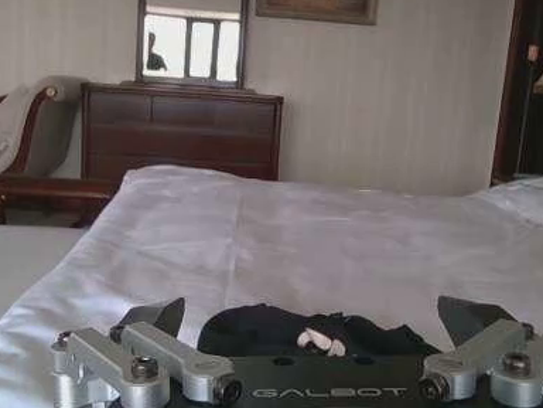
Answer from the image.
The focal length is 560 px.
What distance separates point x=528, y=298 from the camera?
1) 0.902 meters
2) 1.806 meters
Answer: 1
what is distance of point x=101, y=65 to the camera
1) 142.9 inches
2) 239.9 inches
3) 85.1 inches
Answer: 1
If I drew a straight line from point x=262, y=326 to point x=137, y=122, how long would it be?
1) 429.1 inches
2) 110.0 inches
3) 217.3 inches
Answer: 2
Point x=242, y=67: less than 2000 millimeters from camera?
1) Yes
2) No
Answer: 2
